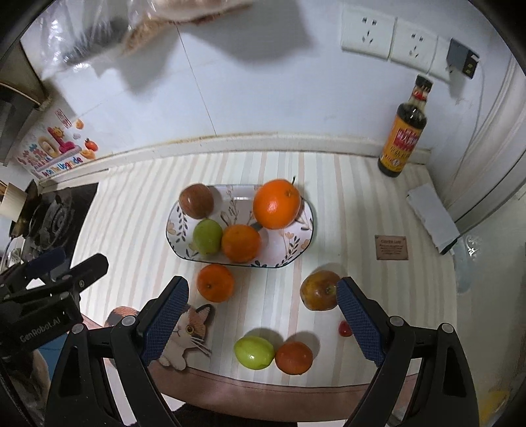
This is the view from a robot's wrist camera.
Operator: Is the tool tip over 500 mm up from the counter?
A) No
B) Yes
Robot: A
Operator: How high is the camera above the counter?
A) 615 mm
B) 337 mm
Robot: B
